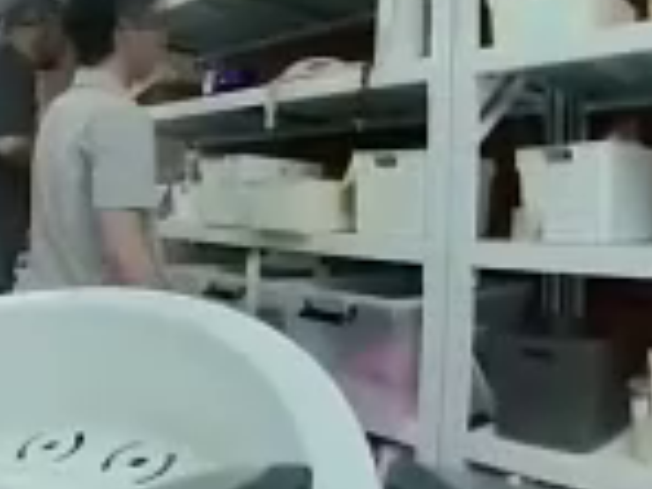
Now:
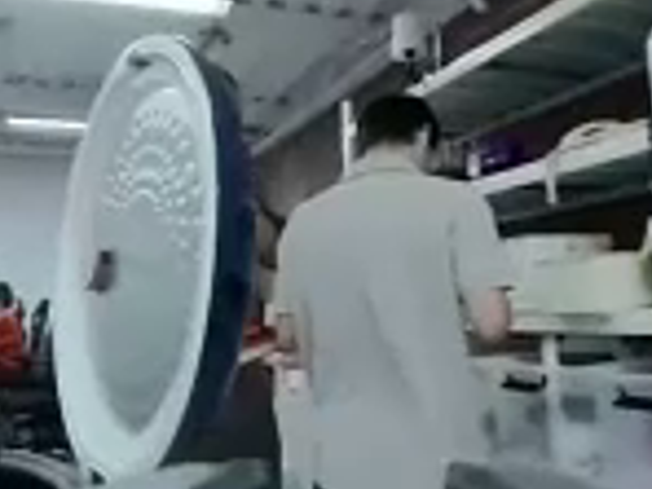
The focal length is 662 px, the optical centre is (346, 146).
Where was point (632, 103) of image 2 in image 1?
[357, 46]
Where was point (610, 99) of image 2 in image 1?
[340, 39]
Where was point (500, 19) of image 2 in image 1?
out of view
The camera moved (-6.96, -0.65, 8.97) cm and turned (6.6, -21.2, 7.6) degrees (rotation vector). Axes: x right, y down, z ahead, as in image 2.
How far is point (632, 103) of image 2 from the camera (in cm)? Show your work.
Match in image 1: (357, 46)
Lens distortion: too large to triangulate
Estimated depth ≈ 223.1 cm
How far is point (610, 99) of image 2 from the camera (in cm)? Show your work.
Match in image 1: (340, 39)
Lens distortion: too large to triangulate
Estimated depth ≈ 231.2 cm
